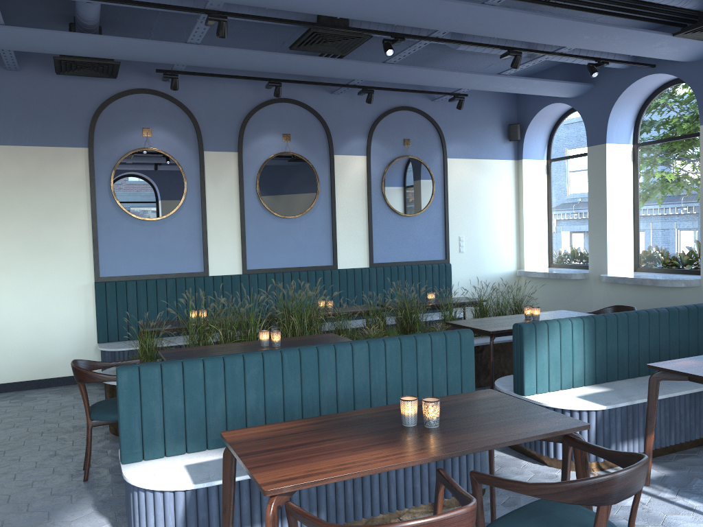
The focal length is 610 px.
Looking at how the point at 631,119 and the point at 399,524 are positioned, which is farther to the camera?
the point at 631,119

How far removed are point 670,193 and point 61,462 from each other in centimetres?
723

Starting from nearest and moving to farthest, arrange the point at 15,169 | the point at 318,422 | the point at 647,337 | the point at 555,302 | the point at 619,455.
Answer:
the point at 619,455 < the point at 318,422 < the point at 647,337 < the point at 15,169 < the point at 555,302

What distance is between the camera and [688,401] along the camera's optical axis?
4.26 metres

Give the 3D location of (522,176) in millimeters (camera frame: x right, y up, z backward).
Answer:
(2614, 1341, -9329)

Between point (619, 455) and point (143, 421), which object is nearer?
point (619, 455)

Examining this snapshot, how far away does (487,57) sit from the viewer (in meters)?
8.06

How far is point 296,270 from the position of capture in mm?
7952

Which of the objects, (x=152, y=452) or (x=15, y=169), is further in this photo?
(x=15, y=169)

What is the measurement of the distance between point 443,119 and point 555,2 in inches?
117

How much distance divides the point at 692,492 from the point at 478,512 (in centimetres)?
215

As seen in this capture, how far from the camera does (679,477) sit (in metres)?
3.86

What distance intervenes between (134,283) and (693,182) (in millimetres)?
6723

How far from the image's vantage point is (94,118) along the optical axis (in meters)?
6.91

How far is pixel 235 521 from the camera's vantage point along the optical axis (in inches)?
116

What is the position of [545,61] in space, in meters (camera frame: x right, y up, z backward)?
(2.66, 2.77, -8.34)

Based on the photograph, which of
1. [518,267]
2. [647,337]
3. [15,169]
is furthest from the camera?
[518,267]

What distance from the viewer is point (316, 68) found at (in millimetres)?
6539

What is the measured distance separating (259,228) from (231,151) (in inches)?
40.3

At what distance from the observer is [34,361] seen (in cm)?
675

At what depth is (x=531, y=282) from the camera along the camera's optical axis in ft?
30.3

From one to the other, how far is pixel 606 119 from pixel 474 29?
129 inches

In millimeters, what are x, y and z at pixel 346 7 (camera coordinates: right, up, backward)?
(-40, 2010, -4786)
